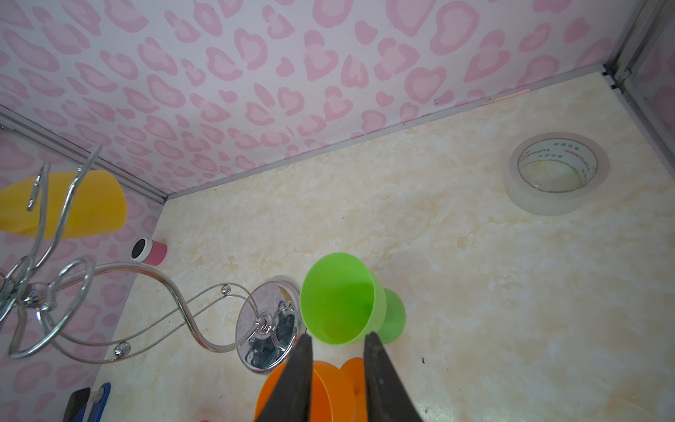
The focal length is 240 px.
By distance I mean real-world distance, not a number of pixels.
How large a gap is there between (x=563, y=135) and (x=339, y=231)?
1.176 feet

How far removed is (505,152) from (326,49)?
13.45 inches

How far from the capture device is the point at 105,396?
543 millimetres

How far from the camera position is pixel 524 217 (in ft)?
1.108

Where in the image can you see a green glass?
(340,299)

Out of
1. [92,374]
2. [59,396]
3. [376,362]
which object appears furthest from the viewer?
[92,374]

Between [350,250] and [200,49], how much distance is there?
432 mm

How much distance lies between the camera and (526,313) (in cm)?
29.5

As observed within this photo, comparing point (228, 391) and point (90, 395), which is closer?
point (228, 391)

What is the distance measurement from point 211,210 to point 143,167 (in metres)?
0.273

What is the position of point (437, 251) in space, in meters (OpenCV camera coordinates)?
(0.160, 0.057, 0.369)

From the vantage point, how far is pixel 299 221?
515 mm

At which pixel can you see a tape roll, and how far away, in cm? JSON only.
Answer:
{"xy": [556, 171], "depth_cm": 34.4}

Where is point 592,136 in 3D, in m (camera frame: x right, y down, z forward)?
(0.373, -0.103, 0.342)

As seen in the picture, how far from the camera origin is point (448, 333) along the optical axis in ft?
1.051

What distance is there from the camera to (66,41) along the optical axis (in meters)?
0.423

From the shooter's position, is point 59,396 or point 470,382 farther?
point 59,396

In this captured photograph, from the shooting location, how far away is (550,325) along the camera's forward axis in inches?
11.06

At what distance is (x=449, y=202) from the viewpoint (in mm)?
392
